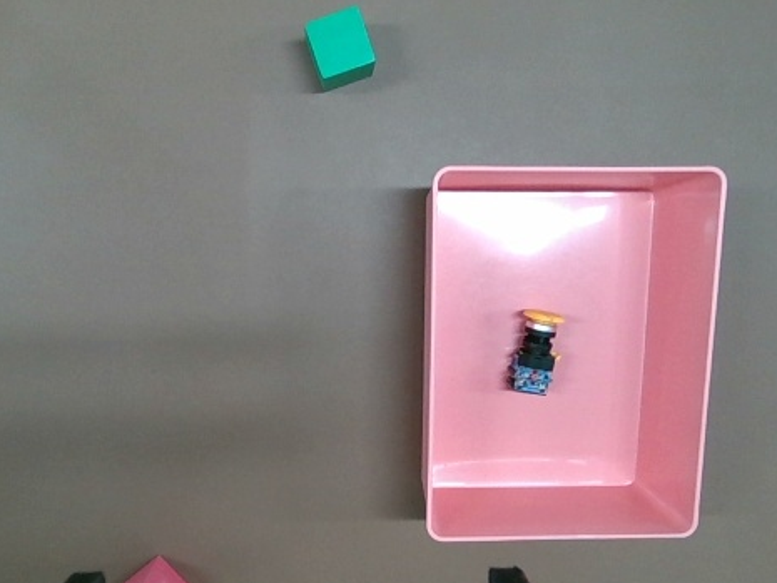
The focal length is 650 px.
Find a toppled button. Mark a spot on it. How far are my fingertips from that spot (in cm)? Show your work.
Where the fingertips would meet: pixel (299, 578), depth ~ 16.4 cm
Toppled button: pixel (537, 353), depth ~ 61.5 cm
Forward = object depth - fingertip depth = 61.5 - 16.4 = 45.1 cm
Right of the fingertips ~ 19.7 cm
Down from the fingertips ~ -5.0 cm
Distance = sqrt(forward**2 + right**2 + down**2) = sqrt(45.1**2 + 19.7**2 + (-5.0)**2) = 49.5 cm
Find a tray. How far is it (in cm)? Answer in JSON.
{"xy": [680, 343], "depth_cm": 59.7}
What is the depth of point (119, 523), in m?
0.667
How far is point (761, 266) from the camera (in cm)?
62.8
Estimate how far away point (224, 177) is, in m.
0.610
